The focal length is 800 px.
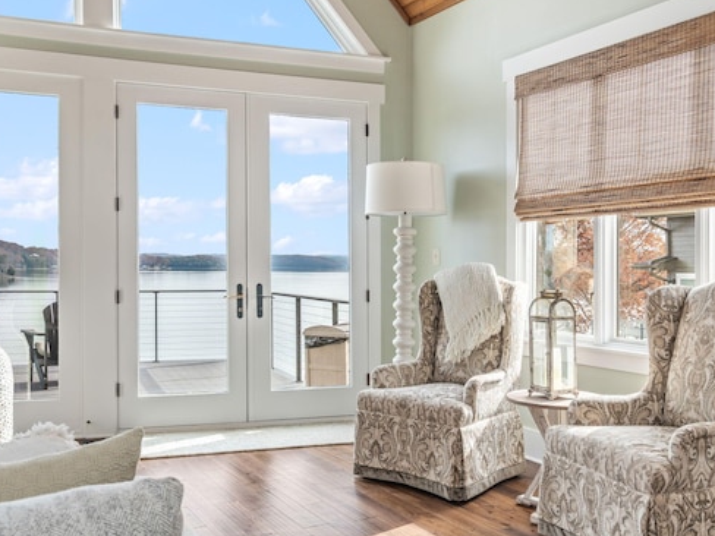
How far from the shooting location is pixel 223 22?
5.43 metres

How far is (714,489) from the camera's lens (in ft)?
8.67

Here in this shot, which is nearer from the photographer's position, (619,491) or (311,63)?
(619,491)

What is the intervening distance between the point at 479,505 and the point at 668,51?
2240 millimetres

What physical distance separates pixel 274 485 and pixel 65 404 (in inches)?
68.4

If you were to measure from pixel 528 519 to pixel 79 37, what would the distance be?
12.7 feet

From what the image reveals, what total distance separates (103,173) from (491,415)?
9.41 ft

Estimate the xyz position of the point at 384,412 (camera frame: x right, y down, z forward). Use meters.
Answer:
(0.14, 0.73, 4.03)

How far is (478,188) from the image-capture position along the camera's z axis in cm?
506

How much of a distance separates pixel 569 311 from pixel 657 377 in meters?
1.19

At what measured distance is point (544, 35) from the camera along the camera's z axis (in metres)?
4.48

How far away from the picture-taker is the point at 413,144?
5867 millimetres

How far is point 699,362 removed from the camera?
3068mm

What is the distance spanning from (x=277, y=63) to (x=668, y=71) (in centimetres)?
274

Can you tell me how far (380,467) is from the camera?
4036 millimetres

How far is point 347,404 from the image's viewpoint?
5691mm

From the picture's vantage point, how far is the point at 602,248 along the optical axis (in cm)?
418

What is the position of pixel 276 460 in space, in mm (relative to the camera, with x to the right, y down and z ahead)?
(-459, 1089, 4531)

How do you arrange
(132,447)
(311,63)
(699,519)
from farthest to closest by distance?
1. (311,63)
2. (699,519)
3. (132,447)

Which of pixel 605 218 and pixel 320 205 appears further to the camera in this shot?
pixel 320 205

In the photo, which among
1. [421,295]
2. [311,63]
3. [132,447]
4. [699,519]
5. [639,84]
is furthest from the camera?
[311,63]

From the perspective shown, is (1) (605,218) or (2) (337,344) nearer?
(1) (605,218)

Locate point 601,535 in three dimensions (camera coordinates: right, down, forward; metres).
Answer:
(0.87, 0.95, 2.81)
